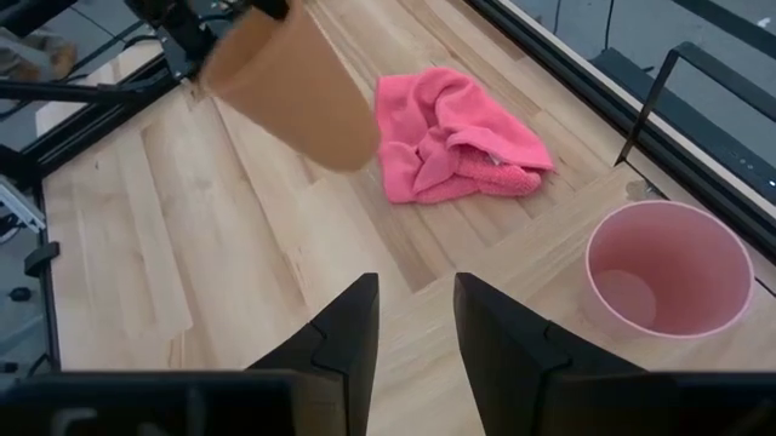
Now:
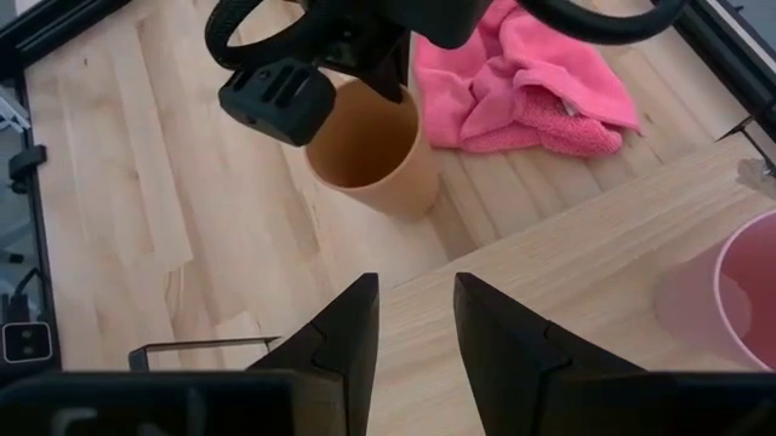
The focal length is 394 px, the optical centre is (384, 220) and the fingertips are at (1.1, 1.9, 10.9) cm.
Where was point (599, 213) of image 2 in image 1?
[531, 236]
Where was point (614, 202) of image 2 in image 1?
[541, 226]
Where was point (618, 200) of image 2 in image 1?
[544, 224]
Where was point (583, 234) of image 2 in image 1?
[518, 254]
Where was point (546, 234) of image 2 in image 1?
[491, 258]
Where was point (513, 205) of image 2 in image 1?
[463, 240]
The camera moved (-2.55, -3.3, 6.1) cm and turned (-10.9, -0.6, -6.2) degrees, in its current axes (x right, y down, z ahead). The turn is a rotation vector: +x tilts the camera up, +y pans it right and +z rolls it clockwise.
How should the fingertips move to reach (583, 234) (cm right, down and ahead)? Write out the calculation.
Match in image 1: (518, 254)
Lens distortion: small
Without the rotation = (518, 254) rotated by (10.9, 0.6, 6.2) degrees = (522, 194)
Disparity in x = 522 - 583 = -61 px
Pixels from centre = 522 - 384 = 138 px
Depth = (focal length * move right - pixels from centre * move ahead) / disparity = (394 * (-2.55) - 138 * 6.1) / (-61) = (-1004.7 - 841.8) / (-61) = -1846.5 / (-61) = 30.3 cm
Right of the camera = (x - centre x) * depth / focal length = (583 - 384) * 30.3 / 394 = 15.3 cm
Down from the camera = (y - centre y) * depth / focal length = (234 - 220) * 30.3 / 394 = 1.1 cm
From the fingertips = (right, down, depth) - fingertips = (15.3, 1.1, 30.3) - (1.1, 1.9, 10.9) = (14.2, -0.8, 19.4) cm
Between the fingers? no
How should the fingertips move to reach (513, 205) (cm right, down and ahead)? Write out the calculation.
Match in image 1: (463, 240)
Lens distortion: small
Without the rotation = (463, 240) rotated by (10.9, 0.6, 6.2) degrees = (469, 174)
Disparity in x = 469 - 513 = -44 px
Pixels from centre = 469 - 384 = 85 px
Depth = (focal length * move right - pixels from centre * move ahead) / disparity = (394 * (-2.55) - 85 * 6.1) / (-44) = (-1004.7 - 518.5) / (-44) = -1523.2 / (-44) = 34.6 cm
Right of the camera = (x - centre x) * depth / focal length = (513 - 384) * 34.6 / 394 = 11.3 cm
Down from the camera = (y - centre y) * depth / focal length = (205 - 220) * 34.6 / 394 = -1.3 cm
From the fingertips = (right, down, depth) - fingertips = (11.3, -1.3, 34.6) - (1.1, 1.9, 10.9) = (10.2, -3.2, 23.7) cm
Between the fingers? no
